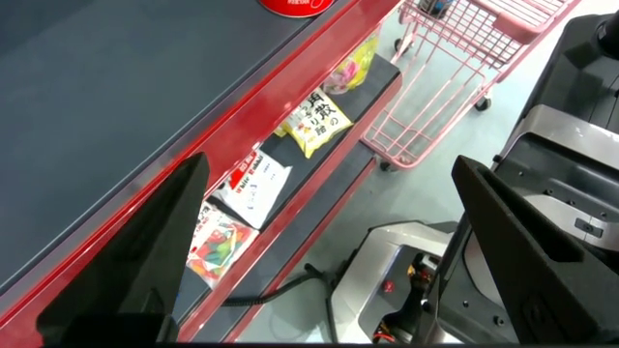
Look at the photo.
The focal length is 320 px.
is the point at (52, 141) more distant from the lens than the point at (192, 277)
Nope.
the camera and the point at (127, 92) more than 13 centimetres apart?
Yep.
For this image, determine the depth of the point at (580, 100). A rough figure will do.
40 centimetres.
